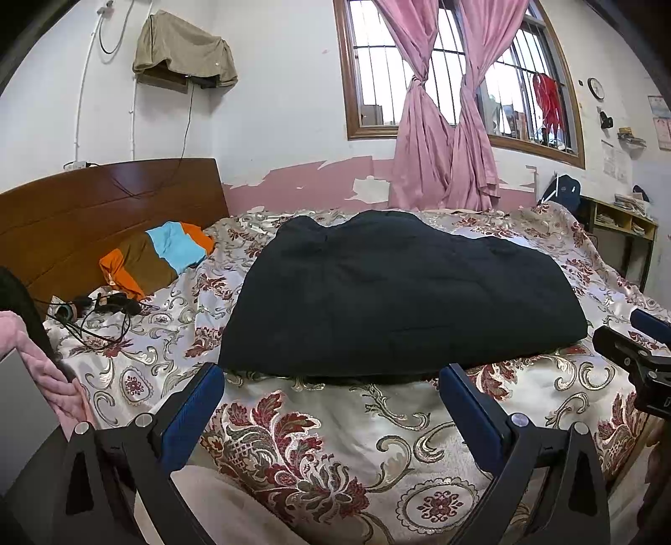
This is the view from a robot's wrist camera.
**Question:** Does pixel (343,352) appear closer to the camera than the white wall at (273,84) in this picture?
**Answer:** Yes.

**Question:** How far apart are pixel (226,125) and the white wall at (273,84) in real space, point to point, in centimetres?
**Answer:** About 41.3 cm.

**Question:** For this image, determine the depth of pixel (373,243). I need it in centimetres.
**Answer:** About 35.7 cm.

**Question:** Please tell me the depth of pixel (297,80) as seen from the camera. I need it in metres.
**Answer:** About 1.201 m.

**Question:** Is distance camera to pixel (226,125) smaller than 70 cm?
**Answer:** No.

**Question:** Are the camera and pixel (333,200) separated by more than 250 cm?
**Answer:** No.

